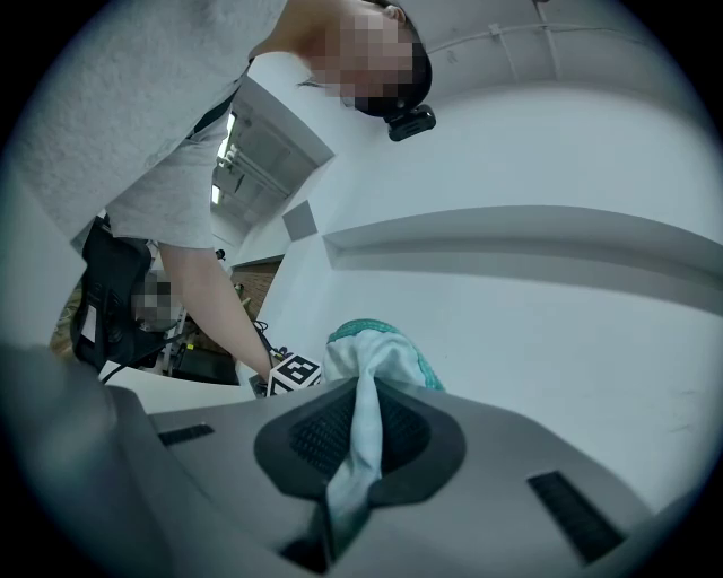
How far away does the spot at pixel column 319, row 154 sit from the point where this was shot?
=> I'd estimate 110.0 cm.
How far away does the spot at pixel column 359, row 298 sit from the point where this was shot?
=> I'd estimate 82.0 cm.
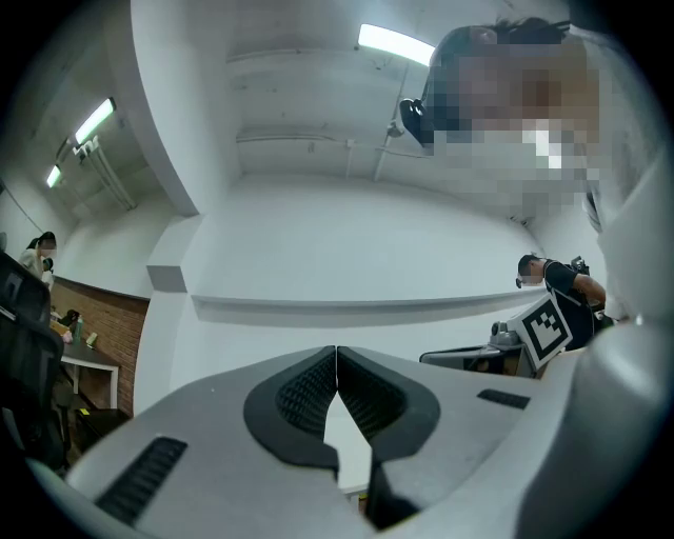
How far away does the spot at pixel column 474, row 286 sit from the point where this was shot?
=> I'd estimate 125.3 cm.
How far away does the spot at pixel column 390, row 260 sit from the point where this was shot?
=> I'd estimate 128.4 cm.
